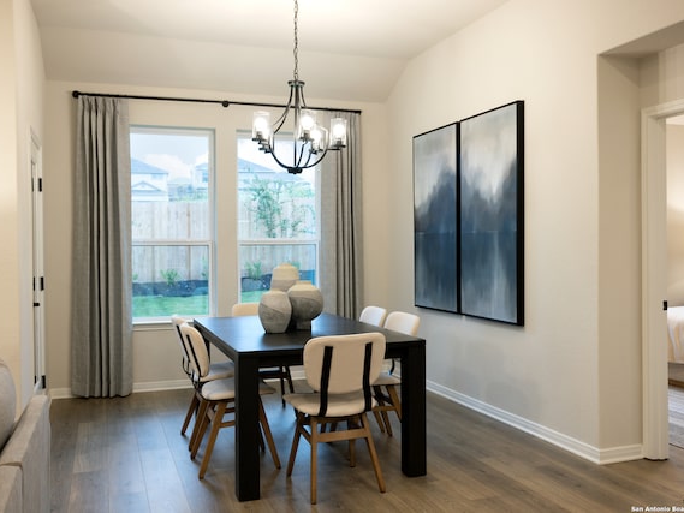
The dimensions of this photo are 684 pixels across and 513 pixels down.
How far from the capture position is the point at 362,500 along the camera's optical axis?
3.18 m

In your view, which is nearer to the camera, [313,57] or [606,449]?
[606,449]

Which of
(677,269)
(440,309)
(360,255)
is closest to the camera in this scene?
(440,309)

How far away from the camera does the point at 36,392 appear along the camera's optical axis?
4.71 meters

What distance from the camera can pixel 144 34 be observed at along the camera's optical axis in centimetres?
525

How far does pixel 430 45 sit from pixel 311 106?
1351mm

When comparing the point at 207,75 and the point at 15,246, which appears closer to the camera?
the point at 15,246

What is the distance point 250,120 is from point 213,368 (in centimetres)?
266

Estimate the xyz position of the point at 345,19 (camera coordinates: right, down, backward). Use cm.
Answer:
(3, -179, -492)

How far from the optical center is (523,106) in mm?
4298

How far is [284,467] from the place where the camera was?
3668 mm

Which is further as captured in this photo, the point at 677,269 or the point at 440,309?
the point at 677,269

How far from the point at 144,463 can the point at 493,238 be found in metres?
2.70

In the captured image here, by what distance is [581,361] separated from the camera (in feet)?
12.5

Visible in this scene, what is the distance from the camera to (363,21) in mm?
4959

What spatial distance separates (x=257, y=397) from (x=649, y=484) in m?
2.06

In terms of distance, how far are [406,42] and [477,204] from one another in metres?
1.62

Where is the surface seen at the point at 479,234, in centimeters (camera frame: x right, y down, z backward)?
(101, -16, -478)

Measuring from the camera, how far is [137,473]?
11.8ft

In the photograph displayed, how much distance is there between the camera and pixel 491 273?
464cm

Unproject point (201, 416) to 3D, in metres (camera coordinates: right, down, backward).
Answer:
(-0.83, 0.95, -3.88)

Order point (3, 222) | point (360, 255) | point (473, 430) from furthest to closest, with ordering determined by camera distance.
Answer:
point (360, 255), point (473, 430), point (3, 222)

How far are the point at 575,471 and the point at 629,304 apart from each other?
100cm
